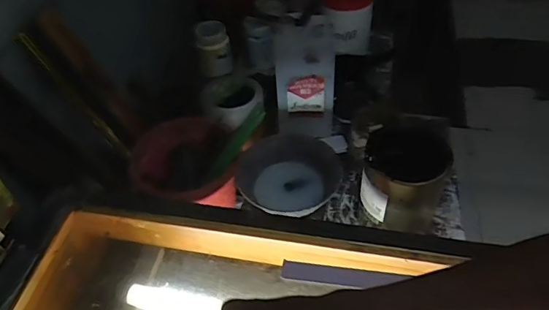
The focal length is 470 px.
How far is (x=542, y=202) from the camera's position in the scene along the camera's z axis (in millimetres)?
1790

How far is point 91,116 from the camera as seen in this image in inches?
28.77

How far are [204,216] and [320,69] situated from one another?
0.32 m

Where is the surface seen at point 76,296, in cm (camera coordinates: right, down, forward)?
(-25.8, 18.4, 61.7)

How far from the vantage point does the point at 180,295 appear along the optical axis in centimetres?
57.9

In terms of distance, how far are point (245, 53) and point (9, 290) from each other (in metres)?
0.65

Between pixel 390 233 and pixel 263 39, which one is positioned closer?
pixel 390 233

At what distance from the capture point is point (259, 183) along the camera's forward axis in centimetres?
74.7

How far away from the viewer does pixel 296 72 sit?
2.444 feet

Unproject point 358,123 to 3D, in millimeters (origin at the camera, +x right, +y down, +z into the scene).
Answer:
(146, -56, 831)

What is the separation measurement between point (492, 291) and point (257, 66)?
73.9 centimetres

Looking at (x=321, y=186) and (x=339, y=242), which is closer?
(x=339, y=242)

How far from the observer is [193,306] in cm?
57.0

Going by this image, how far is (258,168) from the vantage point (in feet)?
2.48

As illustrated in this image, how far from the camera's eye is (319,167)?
2.544 feet

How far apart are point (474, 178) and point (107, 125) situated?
1.40 meters

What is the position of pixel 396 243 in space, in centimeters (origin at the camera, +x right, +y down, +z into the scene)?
(13.2, 9.5, 51.4)

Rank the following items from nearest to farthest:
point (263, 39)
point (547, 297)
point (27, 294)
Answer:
point (547, 297)
point (27, 294)
point (263, 39)

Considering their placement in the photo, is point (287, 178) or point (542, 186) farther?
point (542, 186)

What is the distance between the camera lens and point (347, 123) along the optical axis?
0.87 meters

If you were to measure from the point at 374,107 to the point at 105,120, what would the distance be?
1.526ft

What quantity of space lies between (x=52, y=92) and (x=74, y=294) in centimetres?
29.1

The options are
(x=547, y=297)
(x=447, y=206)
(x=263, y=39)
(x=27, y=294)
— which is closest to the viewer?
(x=547, y=297)
